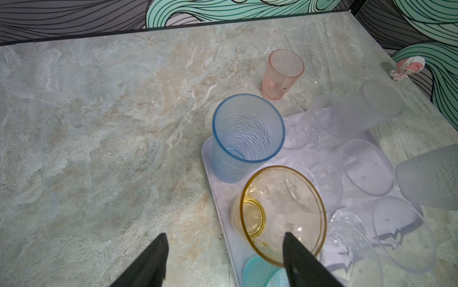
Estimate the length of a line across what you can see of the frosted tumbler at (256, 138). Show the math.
Real span ≈ 8.0 cm
Opposite edges: (212, 138), (284, 138)
Apparent span = 284 - 212 = 72 px
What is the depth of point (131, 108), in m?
0.331
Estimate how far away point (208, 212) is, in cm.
27.5
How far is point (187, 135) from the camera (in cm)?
32.5
